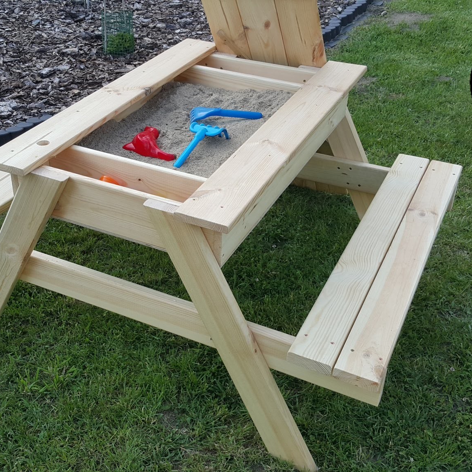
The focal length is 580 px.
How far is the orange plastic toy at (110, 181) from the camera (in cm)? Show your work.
Opposite edges: (99, 177), (126, 183)
Real size: about 9.5 cm
Size in the image = sqrt((126 - 99)^2 + (183 - 177)^2) = 28 px
Distance from the camera = focal length * real size / size in the image = 580 * 9.5 / 28 = 196.8 cm
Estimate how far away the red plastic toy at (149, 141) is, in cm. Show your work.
Opposite edges: (123, 146), (176, 157)
Real size: about 21.7 cm
Size in the image = sqrt((176 - 123)^2 + (157 - 146)^2) = 54 px
Distance from the camera = focal length * real size / size in the image = 580 * 21.7 / 54 = 233.1 cm
